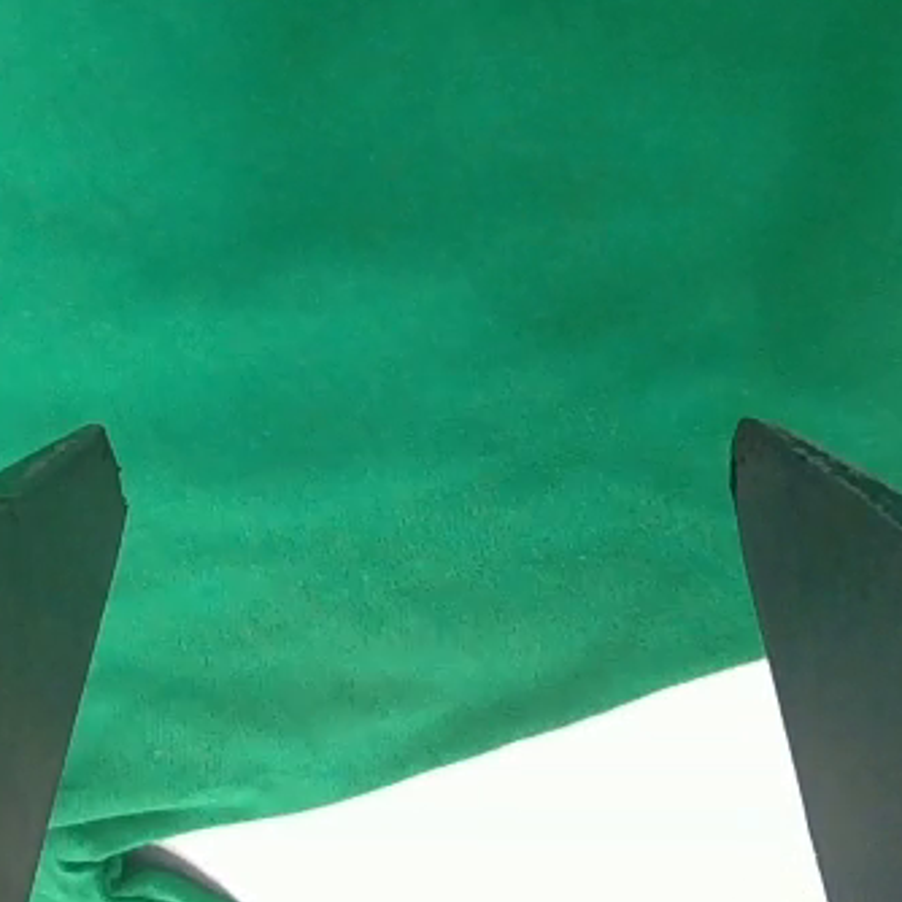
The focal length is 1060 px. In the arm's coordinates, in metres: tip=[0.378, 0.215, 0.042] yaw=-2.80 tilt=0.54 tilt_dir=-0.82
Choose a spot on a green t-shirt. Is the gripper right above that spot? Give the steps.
Green t-shirt: at (409, 93)
Going straight down, the gripper lands at: (470, 365)
Offset right in the picture ≈ -0.010 m
Offset up in the picture ≈ 0.045 m
Picture right, in the arm's axes = (cos(yaw), sin(yaw)) = (cos(-2.80), sin(-2.80)) = (-0.942, -0.335)
Picture up, in the arm's axes = (-sin(yaw), cos(yaw)) = (0.335, -0.942)
Move = offset right · picture right + offset up · picture up = -0.010 · (-0.942, -0.335) + 0.045 · (0.335, -0.942) = (0.024, -0.039) m
New position = tip + move = (0.378, 0.215) + (0.024, -0.039) = (0.402, 0.176) m
Length of the move = √(0.024² + (-0.039)²) = 0.046 m
Lined up (within 0.02 m)? 0.046 ≥ 0.02, so no
